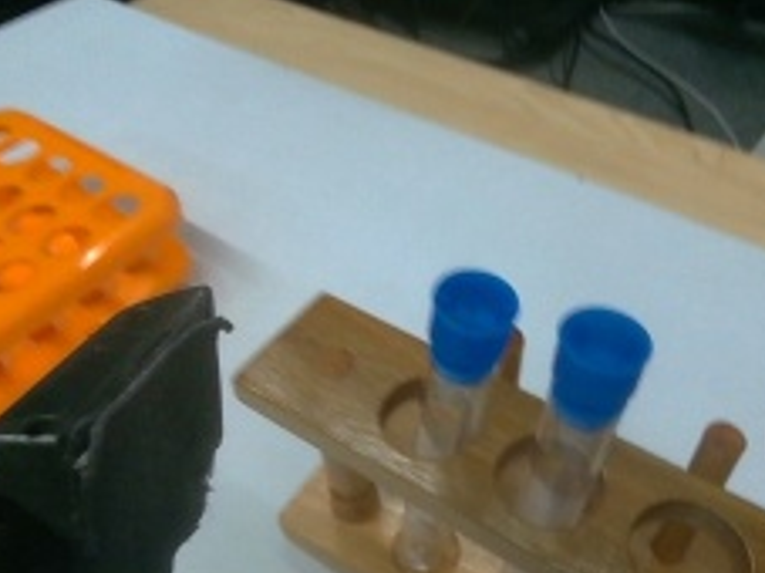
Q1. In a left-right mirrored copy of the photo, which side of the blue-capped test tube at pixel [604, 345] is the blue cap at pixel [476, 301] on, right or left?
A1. Right.

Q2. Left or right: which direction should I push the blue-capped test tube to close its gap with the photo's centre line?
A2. Left.

